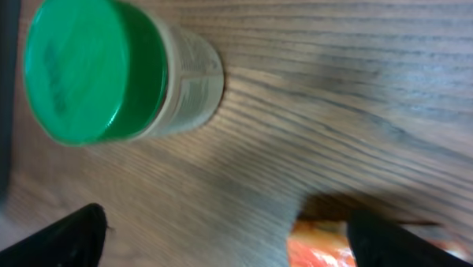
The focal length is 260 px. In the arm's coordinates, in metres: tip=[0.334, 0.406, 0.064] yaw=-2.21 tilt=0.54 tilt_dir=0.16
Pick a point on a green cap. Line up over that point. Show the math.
Green cap: at (97, 66)
Where the gripper would land: (273, 173)
Offset right in the picture ≈ -0.049 m
Offset up in the picture ≈ 0.056 m
Picture right, in the arm's axes = (cos(yaw), sin(yaw)) = (cos(-2.21), sin(-2.21)) = (-0.597, -0.803)
Picture up, in the arm's axes = (-sin(yaw), cos(yaw)) = (0.803, -0.597)
Move = offset right · picture right + offset up · picture up = -0.049 · (-0.597, -0.803) + 0.056 · (0.803, -0.597) = (0.074, 0.006) m
Target = tip + move = (0.334, 0.406) + (0.074, 0.006) = (0.408, 0.412) m
Distance to move = √(0.074² + 0.006²) = 0.074 m
Lined up before moving (within 0.02 m)? 0.074 ≥ 0.02, so no
